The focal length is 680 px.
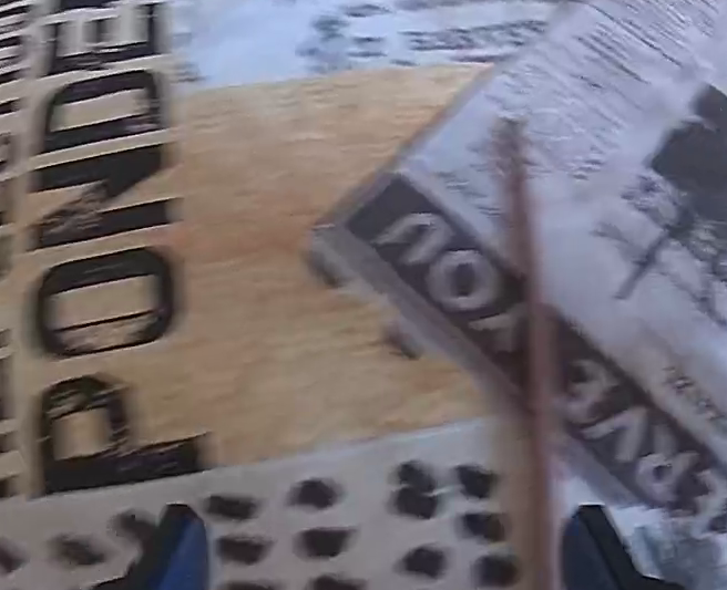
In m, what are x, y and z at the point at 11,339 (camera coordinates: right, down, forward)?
(-0.088, 0.010, 0.155)

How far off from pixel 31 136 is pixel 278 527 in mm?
134

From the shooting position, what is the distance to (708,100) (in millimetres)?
206

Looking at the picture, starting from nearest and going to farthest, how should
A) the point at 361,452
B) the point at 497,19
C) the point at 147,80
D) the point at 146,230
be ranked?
the point at 361,452 → the point at 146,230 → the point at 147,80 → the point at 497,19

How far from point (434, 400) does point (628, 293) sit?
6.1cm

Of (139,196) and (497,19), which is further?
(497,19)

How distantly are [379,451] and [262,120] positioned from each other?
3.90 inches

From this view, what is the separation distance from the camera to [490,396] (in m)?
0.157

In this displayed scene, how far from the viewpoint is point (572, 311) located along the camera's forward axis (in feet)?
0.551

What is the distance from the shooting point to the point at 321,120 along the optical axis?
19.0 centimetres

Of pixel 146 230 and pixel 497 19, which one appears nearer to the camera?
pixel 146 230

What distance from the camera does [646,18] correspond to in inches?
8.89

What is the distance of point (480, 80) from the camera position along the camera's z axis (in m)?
0.202

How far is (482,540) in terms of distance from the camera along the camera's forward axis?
0.141m

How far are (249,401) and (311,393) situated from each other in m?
0.014

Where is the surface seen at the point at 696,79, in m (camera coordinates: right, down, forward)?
(0.116, -0.078, 0.211)

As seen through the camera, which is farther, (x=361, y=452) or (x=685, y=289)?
(x=685, y=289)

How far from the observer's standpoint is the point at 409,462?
0.149 metres

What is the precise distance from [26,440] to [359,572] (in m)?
0.083

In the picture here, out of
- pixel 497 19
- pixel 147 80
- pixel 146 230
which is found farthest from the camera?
pixel 497 19

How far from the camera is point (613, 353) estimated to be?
164 mm

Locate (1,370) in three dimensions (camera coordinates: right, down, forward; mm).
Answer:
(-90, 17, 151)

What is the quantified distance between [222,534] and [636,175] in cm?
15.0
